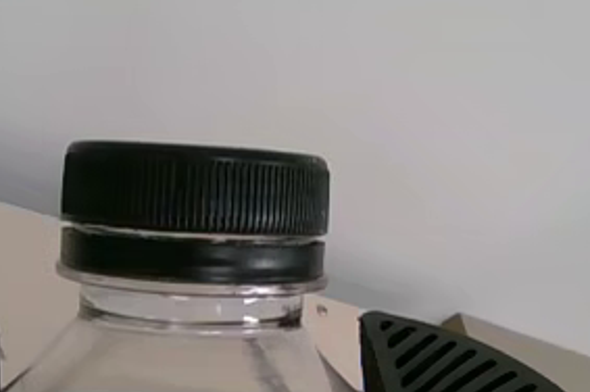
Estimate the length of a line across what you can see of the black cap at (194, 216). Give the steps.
True span ≈ 1.6 cm
Endpoints: (191, 279), (198, 146)
Span in the image = √((198 - 191)² + (279 - 146)²) = 133 px
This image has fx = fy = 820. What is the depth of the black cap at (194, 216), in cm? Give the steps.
Distance from the camera = focal length · true span / span in the image = 820 · 1.6 / 133 = 9.9 cm
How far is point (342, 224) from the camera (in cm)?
76.0
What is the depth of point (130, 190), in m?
0.101
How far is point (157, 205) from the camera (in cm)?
10.0
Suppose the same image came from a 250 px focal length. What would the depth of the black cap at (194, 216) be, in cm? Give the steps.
Distance from the camera = focal length · true span / span in the image = 250 · 1.6 / 133 = 3.0 cm
